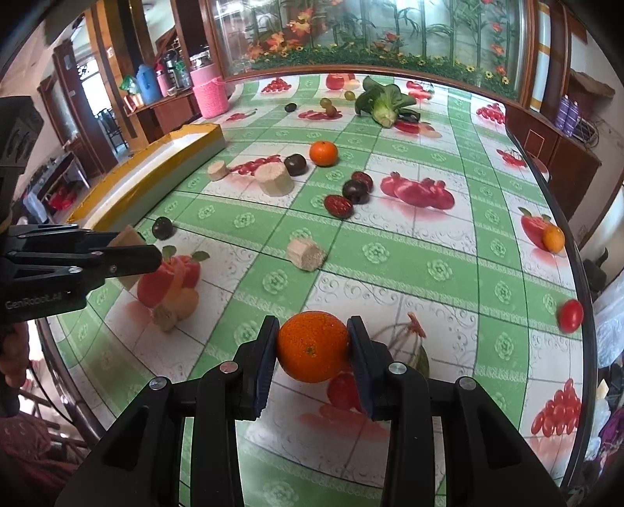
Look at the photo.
With view-space z negative in front of the camera, would the orange @ <312, 340> or the beige chunk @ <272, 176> have a z of greater magnitude? Answer the beige chunk or the orange @ <312, 340>.
=> the beige chunk
A curtain is lowered over the photo from its top edge. Which of the beige chunk or the orange @ <312, 340> gets covered first?
=> the beige chunk
